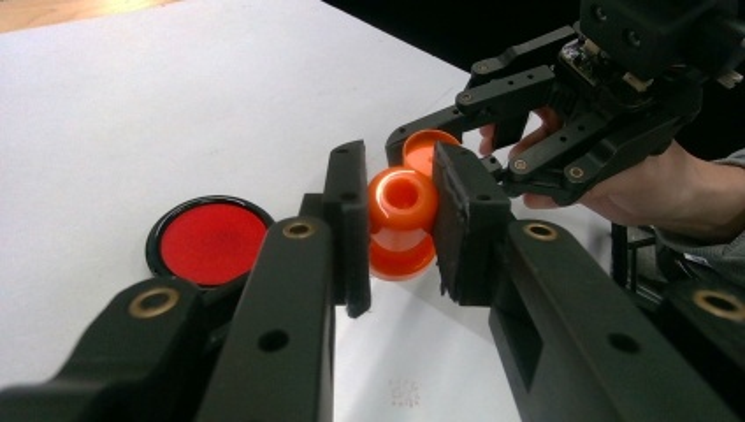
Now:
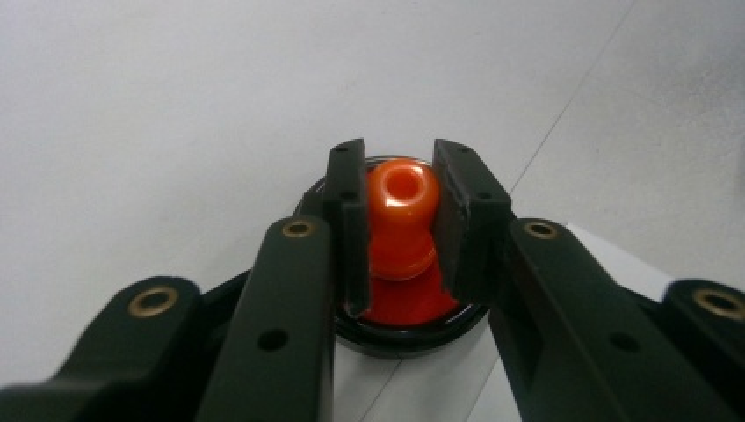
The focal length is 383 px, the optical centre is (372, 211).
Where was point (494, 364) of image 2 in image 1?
hidden
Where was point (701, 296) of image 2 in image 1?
on the gripper
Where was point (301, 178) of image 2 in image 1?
[167, 207]
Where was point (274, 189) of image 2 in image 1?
[147, 212]
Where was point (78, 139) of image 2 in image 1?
[0, 169]
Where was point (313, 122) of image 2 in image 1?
[183, 173]
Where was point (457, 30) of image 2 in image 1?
[297, 125]
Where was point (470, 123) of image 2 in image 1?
[288, 183]
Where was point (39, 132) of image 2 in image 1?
out of view
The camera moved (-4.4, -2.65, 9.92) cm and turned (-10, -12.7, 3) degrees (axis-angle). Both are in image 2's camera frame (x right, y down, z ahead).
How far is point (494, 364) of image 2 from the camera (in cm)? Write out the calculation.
Same point in image 1: hidden, so can't triangulate
Estimated depth ~ 11.2 cm
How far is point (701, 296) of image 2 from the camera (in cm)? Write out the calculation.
Same point in image 1: it moves with the camera, so can't triangulate
Estimated depth ~ 5.9 cm
